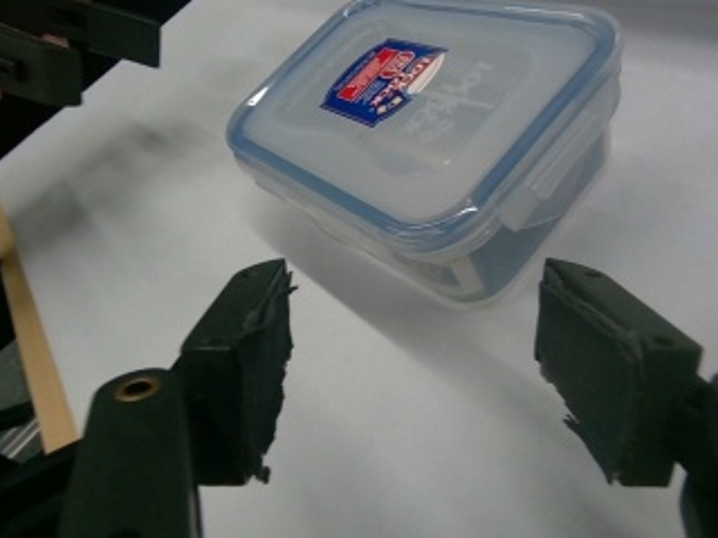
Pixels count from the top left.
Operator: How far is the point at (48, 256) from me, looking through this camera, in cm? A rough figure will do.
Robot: I'd estimate 31 centimeters.
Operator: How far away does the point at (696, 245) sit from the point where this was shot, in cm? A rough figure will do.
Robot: I'd say 14 centimeters.
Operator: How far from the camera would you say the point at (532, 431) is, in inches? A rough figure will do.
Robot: Somewhere near 5 inches.
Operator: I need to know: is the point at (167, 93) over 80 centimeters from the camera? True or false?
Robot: false
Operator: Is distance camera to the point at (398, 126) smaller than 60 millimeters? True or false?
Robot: false
